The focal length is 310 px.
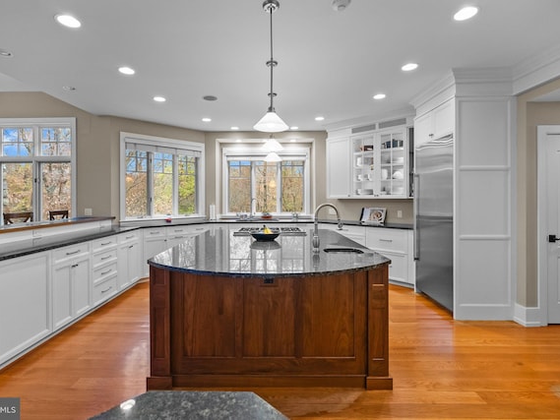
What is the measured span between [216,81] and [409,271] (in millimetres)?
3652

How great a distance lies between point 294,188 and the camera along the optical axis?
6199 mm

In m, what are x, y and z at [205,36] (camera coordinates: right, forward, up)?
(-0.63, 2.53, 1.44)

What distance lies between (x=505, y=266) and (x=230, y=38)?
3590mm

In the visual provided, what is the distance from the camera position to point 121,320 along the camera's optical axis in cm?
327

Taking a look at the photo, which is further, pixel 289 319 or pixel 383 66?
pixel 383 66

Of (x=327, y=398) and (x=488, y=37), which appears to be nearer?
(x=327, y=398)

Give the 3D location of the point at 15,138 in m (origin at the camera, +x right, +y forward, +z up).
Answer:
(-4.42, 4.91, 1.20)

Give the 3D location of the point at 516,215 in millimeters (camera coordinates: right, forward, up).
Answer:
(2507, 3380, -63)

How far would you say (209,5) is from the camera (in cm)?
211

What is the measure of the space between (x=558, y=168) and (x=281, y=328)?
3.36 m

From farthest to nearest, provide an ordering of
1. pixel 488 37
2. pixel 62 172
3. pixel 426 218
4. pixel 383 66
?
pixel 62 172 > pixel 426 218 > pixel 383 66 > pixel 488 37

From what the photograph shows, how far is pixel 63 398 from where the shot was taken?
1.95m

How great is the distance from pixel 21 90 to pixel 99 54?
10.7 feet

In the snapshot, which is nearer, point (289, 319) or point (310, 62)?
point (289, 319)

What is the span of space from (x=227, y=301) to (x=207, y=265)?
45cm

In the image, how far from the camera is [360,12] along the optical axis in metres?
2.24

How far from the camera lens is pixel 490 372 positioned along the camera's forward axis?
7.82 ft

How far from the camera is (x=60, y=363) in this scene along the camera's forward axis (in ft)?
7.75

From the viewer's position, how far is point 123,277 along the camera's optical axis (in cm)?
418

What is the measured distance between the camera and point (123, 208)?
195 inches

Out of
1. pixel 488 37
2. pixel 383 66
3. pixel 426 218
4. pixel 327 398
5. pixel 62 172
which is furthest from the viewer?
pixel 62 172

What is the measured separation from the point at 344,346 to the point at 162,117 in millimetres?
4436
